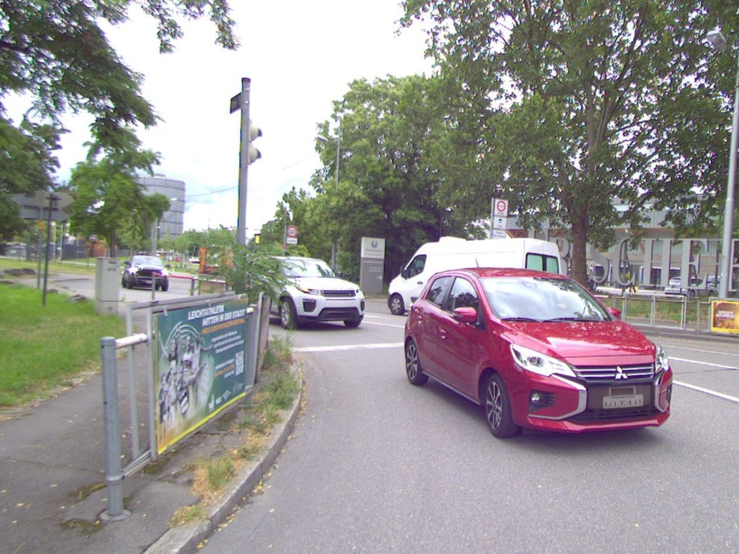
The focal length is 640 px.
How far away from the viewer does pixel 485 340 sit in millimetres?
6034

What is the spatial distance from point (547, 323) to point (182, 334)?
3171 millimetres

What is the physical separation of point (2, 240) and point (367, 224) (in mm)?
24201

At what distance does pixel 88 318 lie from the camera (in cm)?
1156

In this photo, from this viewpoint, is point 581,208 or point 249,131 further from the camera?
point 581,208

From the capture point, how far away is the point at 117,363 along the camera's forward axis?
3691 mm

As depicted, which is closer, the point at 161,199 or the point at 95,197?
the point at 95,197

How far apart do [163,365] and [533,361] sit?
117 inches

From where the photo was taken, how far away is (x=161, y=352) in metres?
4.11

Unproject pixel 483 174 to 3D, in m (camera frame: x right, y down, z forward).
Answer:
(4.63, -4.00, 25.63)

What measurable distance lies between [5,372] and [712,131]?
2406 cm

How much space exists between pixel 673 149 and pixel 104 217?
4751 cm

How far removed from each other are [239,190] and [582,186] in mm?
20131

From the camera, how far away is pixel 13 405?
5851 millimetres

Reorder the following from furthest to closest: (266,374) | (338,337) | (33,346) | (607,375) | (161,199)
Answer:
(161,199) → (338,337) → (33,346) → (266,374) → (607,375)

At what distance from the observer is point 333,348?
437 inches

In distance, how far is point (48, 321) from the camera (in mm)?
11202

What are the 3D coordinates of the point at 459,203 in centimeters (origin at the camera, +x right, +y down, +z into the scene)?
(368, -286, 2571)

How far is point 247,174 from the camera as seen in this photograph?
26.7 feet

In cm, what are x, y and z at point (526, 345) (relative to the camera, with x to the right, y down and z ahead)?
(136, 57, 546)

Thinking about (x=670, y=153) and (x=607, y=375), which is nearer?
(x=607, y=375)

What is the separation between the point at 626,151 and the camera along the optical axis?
2737 cm

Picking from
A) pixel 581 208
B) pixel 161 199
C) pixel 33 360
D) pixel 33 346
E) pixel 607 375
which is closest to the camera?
pixel 607 375
